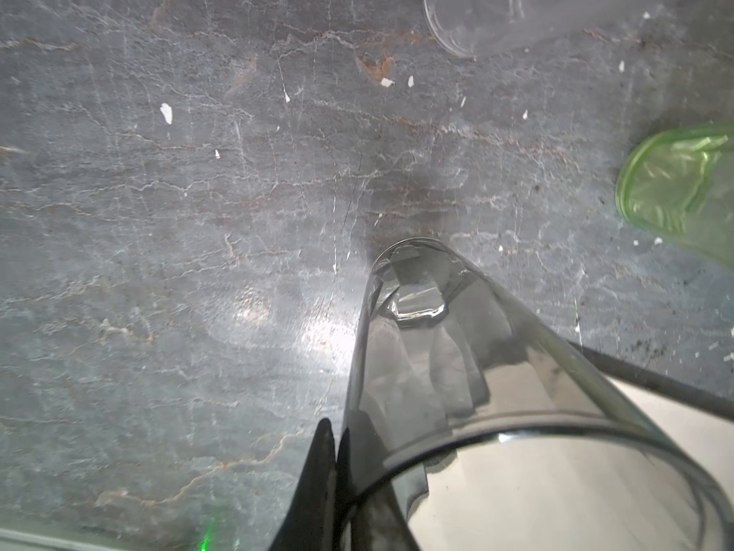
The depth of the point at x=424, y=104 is 182 mm.
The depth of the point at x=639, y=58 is 186 mm.
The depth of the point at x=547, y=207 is 214 mm.
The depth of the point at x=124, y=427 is 249 mm.
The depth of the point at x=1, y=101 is 160 mm.
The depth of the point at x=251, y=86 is 170 mm.
